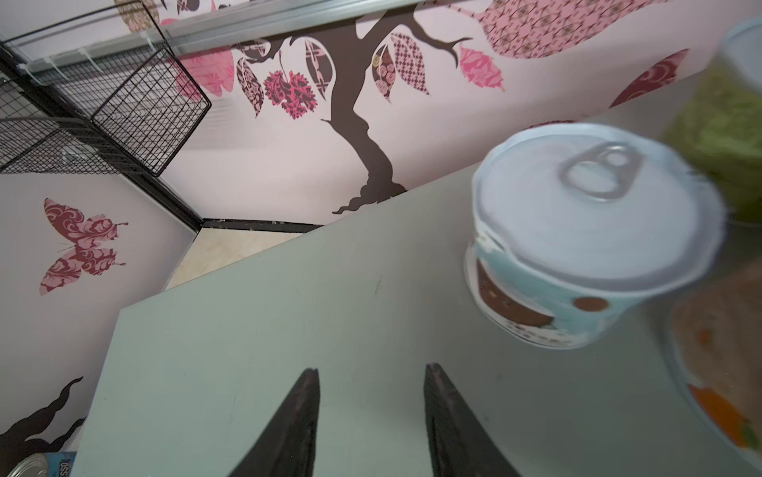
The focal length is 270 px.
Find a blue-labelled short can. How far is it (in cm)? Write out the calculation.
Position in the image: (593, 231)
Edges: (528, 130), (632, 306)
Size in pixels = √((632 - 528)² + (306 - 130)²) = 204 px
True size ≈ 7.5 cm
Distance = focal length · true size / size in pixels = 270 · 7.5 / 204 = 9.9 cm
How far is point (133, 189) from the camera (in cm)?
66.4
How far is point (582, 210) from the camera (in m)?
0.096
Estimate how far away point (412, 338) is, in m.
0.144
